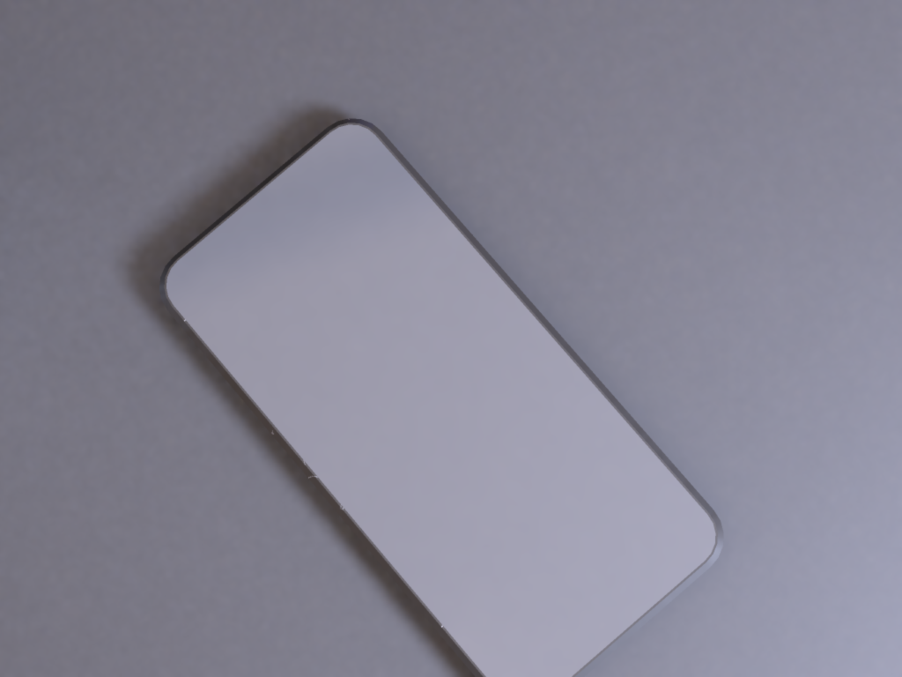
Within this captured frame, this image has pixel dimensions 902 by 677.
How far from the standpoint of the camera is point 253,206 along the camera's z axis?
0.48m

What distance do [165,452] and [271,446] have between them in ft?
0.09

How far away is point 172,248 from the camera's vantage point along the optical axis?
0.49 metres

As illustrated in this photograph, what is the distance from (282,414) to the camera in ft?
1.55

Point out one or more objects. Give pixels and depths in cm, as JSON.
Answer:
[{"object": "phone", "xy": [439, 411], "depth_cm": 47.1}]

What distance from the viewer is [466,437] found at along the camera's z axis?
0.47 m

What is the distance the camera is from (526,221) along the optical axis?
0.48 metres

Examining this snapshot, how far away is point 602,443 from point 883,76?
0.12m

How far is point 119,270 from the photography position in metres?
0.49

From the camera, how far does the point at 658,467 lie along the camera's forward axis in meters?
0.47

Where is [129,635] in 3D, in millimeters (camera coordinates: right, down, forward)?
(-78, 72, 475)

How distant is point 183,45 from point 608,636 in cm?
18.1

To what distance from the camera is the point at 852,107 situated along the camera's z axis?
1.592ft

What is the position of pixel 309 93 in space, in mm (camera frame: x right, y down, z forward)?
(-35, -61, 493)

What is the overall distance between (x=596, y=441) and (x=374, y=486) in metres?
0.05
